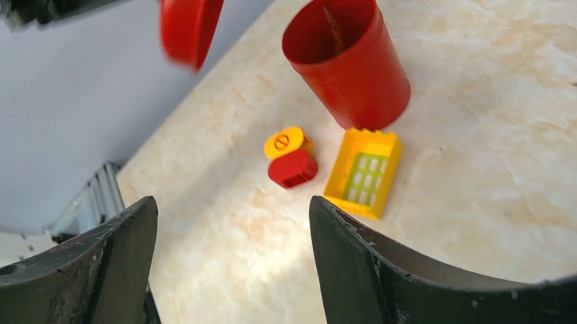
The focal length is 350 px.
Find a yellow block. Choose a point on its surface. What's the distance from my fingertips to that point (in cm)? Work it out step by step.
Where the fingertips would meet: at (233, 203), depth ≈ 14.9 cm
Yellow block: at (290, 139), depth ≈ 48.4 cm
Ahead = object depth − fingertip depth = 48.4 − 14.9 = 33.5 cm
Right of the fingertips ≈ 7.1 cm
Down from the fingertips ≈ -4.3 cm
Distance = √(ahead² + right² + down²) = √(33.5² + 7.1² + (-4.3)²) = 34.5 cm
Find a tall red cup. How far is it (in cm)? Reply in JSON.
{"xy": [356, 81], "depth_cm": 36.4}
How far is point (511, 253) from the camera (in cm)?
31.9
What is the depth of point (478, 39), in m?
0.420
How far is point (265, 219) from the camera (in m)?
0.494
